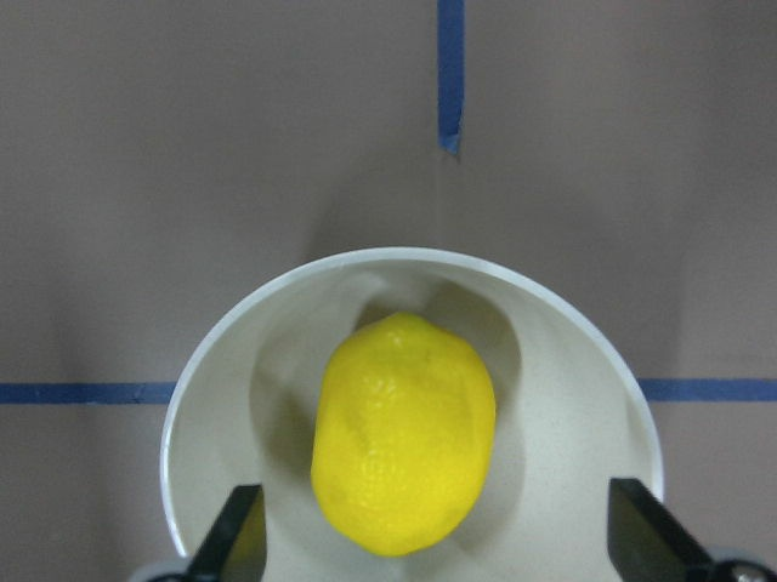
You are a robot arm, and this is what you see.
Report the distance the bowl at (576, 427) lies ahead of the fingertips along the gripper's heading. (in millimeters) 44 mm
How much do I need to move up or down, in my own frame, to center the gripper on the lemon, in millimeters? Up: 15 mm
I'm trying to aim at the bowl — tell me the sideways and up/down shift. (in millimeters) Right: 55 mm, then up: 4 mm
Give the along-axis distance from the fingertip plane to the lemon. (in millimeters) 23 mm
